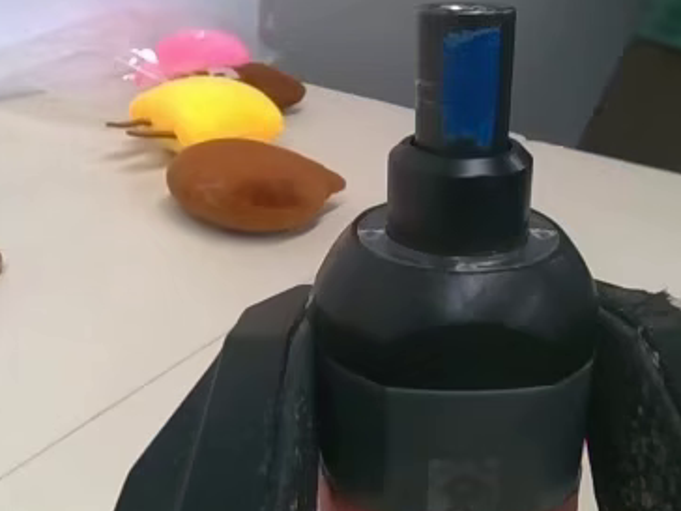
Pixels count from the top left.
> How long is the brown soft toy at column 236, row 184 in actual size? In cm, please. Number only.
9.7
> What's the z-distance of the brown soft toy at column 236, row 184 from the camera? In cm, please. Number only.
42.6
